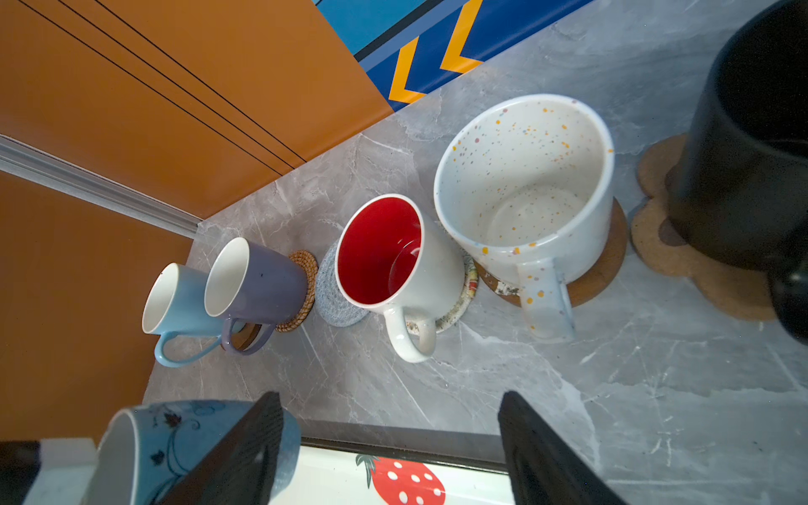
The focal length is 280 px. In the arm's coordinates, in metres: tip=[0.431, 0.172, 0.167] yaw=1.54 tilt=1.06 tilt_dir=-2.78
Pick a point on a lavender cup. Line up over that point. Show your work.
Lavender cup: pixel (262, 284)
Going straight down, the gripper lands at: (510, 400)
Gap right in the image ≈ -0.226 m
Gap up in the image ≈ 0.109 m
Image right, in the arm's axes = (cos(yaw), sin(yaw)) = (cos(1.54), sin(1.54)) = (0.031, 1.000)
Image up, in the arm's axes = (-sin(yaw), cos(yaw)) = (-1.000, 0.031)
Move = gap right * image right + gap up * image up = -0.226 * (0.031, 1.000) + 0.109 * (-1.000, 0.031) = (-0.116, -0.223) m
New position = tip + move = (0.431, 0.172) + (-0.116, -0.223) = (0.315, -0.051) m
Distance to move = sqrt((-0.116)^2 + (-0.223)^2) = 0.251 m
Lined up before the move (within 0.02 m)? 0.251 >= 0.02, so no
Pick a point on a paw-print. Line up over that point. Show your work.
Paw-print: pixel (700, 270)
Going straight down, the gripper lands at: (510, 400)
Gap right in the image ≈ 0.124 m
Gap up in the image ≈ 0.065 m
Image right, in the arm's axes = (cos(yaw), sin(yaw)) = (cos(1.54), sin(1.54)) = (0.031, 1.000)
Image up, in the arm's axes = (-sin(yaw), cos(yaw)) = (-1.000, 0.031)
Move = gap right * image right + gap up * image up = 0.124 * (0.031, 1.000) + 0.065 * (-1.000, 0.031) = (-0.061, 0.126) m
New position = tip + move = (0.431, 0.172) + (-0.061, 0.126) = (0.370, 0.298) m
Distance to move = sqrt((-0.061)^2 + 0.126^2) = 0.140 m
Lined up before the move (within 0.02 m)? 0.140 >= 0.02, so no
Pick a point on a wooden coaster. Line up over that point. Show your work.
Wooden coaster: pixel (244, 337)
Going straight down, the gripper lands at: (510, 400)
Gap right in the image ≈ -0.351 m
Gap up in the image ≈ 0.077 m
Image right, in the arm's axes = (cos(yaw), sin(yaw)) = (cos(1.54), sin(1.54)) = (0.031, 1.000)
Image up, in the arm's axes = (-sin(yaw), cos(yaw)) = (-1.000, 0.031)
Move = gap right * image right + gap up * image up = -0.351 * (0.031, 1.000) + 0.077 * (-1.000, 0.031) = (-0.088, -0.349) m
New position = tip + move = (0.431, 0.172) + (-0.088, -0.349) = (0.343, -0.177) m
Distance to move = sqrt((-0.088)^2 + (-0.349)^2) = 0.360 m
Lined up before the move (within 0.02 m)? 0.360 >= 0.02, so no
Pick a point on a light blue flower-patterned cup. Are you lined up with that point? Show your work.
Light blue flower-patterned cup: pixel (175, 441)
Going straight down, the gripper lands at: (510, 400)
Gap right in the image ≈ -0.145 m
Gap up in the image ≈ -0.016 m
Image right, in the arm's axes = (cos(yaw), sin(yaw)) = (cos(1.54), sin(1.54)) = (0.031, 1.000)
Image up, in the arm's axes = (-sin(yaw), cos(yaw)) = (-1.000, 0.031)
Move = gap right * image right + gap up * image up = -0.145 * (0.031, 1.000) + (-0.016) * (-1.000, 0.031) = (0.012, -0.145) m
New position = tip + move = (0.431, 0.172) + (0.012, -0.145) = (0.443, 0.027) m
Distance to move = sqrt(0.012^2 + (-0.145)^2) = 0.145 m
Lined up (within 0.02 m)? 0.145 >= 0.02, so no
